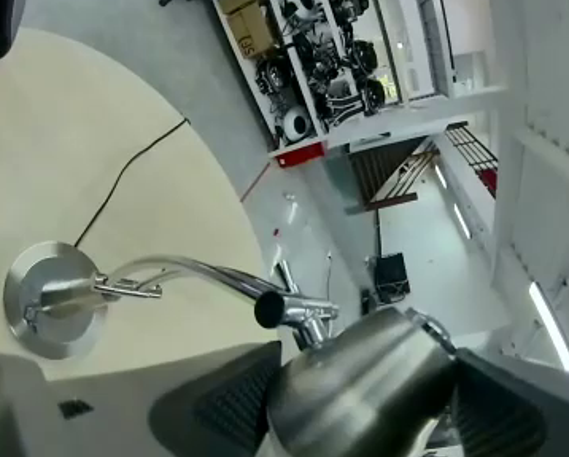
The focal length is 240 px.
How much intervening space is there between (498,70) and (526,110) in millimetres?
598

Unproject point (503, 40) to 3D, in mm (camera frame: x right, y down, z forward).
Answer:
(2049, -2031, 1378)

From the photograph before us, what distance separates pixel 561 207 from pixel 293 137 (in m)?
3.02

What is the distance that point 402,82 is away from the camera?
1.88 m

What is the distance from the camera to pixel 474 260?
4.03 m

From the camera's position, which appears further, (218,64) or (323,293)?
(323,293)

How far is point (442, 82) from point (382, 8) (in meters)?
0.91

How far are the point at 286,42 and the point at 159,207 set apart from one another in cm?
201.8

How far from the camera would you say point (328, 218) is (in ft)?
12.30

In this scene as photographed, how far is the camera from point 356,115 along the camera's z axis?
6.525ft

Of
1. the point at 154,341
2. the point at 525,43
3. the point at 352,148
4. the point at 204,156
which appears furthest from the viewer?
the point at 352,148

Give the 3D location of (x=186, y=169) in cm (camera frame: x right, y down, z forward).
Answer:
(-23.8, -13.8, 58.8)

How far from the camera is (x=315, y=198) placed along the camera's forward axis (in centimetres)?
348.8

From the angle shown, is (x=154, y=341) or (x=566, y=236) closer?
(x=154, y=341)

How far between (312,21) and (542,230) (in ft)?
11.63

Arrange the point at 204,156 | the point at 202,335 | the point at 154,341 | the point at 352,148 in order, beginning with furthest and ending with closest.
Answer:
the point at 352,148, the point at 204,156, the point at 202,335, the point at 154,341

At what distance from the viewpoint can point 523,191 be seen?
215.3 cm

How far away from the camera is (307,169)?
3.29m

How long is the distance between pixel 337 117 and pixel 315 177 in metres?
1.40

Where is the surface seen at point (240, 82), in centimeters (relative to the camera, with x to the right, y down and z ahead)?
(-49.0, -139.2, 220.3)

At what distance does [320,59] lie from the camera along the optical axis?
6.409ft

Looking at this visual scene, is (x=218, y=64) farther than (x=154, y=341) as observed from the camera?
Yes

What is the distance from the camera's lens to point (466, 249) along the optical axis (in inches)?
168.22
